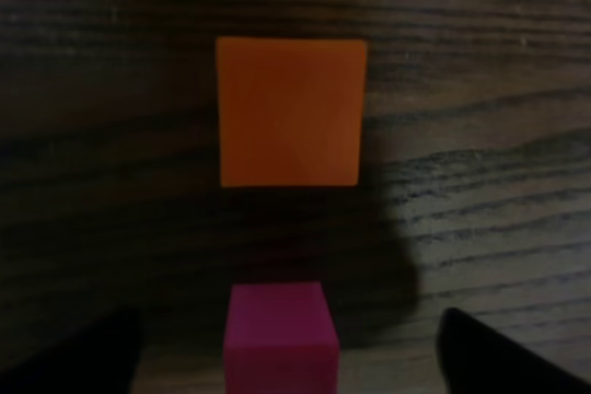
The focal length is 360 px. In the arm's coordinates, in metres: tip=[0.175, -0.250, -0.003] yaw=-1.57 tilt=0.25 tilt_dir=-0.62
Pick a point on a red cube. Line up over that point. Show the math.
Red cube: at (281, 340)
Spot straight below the gripper: (285, 329)
Gap right in the picture ≈ -0.002 m
Gap up in the picture ≈ 0.010 m, ignoring height (the point only appears below the landing spot because of the viewpoint)
Picture right, in the arm's axes = (cos(yaw), sin(yaw)) = (cos(-1.57), sin(-1.57)) = (0.001, -1.000)
Picture up, in the arm's axes = (-sin(yaw), cos(yaw)) = (1.000, 0.001)
Move = gap right × picture right + gap up × picture up = -0.002 × (0.001, -1.000) + 0.010 × (1.000, 0.001) = (0.010, 0.002) m
Target = tip + move = (0.175, -0.250) + (0.010, 0.002) = (0.185, -0.248) m
Distance to move = √(0.010² + 0.002²) = 0.010 m
Already lined up (within 0.02 m)? 0.010 < 0.02, so yes
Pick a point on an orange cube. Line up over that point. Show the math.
Orange cube: at (290, 80)
Spot straight below the gripper: (285, 329)
Gap right in the picture ≈ 0.001 m
Gap up in the picture ≈ 0.064 m
Picture right, in the arm's axes = (cos(yaw), sin(yaw)) = (cos(-1.57), sin(-1.57)) = (0.001, -1.000)
Picture up, in the arm's axes = (-sin(yaw), cos(yaw)) = (1.000, 0.001)
Move = gap right × picture right + gap up × picture up = 0.001 × (0.001, -1.000) + 0.064 × (1.000, 0.001) = (0.064, -0.001) m
Target = tip + move = (0.175, -0.250) + (0.064, -0.001) = (0.239, -0.251) m
Distance to move = √(0.064² + (-0.001)²) = 0.064 m
Already lined up (within 0.02 m)? 0.064 ≥ 0.02, so no
